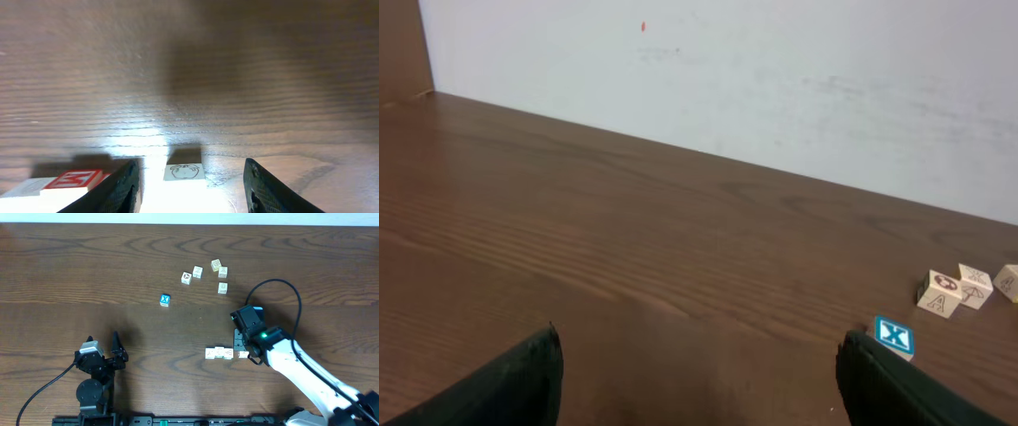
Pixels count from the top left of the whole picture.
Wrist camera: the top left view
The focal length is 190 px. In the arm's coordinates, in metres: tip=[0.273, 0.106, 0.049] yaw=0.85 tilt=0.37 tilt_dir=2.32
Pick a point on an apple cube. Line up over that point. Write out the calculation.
Apple cube: at (185, 171)
Going straight down, the gripper lands at: (184, 143)
Error right in the picture ~ 0.000 m
Error up in the picture ~ -0.018 m
Picture right, in the arm's axes = (cos(yaw), sin(yaw)) = (cos(0.85), sin(0.85)) = (0.660, 0.751)
Picture up, in the arm's axes = (-sin(yaw), cos(yaw)) = (-0.751, 0.660)
Move = error right * picture right + error up * picture up = 0.000 * (0.660, 0.751) + (-0.018) * (-0.751, 0.660) = (0.014, -0.012) m
Goal = tip + move = (0.273, 0.106) + (0.014, -0.012) = (0.287, 0.094) m
Length of the move = sqrt(0.014**2 + (-0.012)**2) = 0.018 m
Lined up before moving (within 0.02 m)? 0.018 < 0.02, so yes
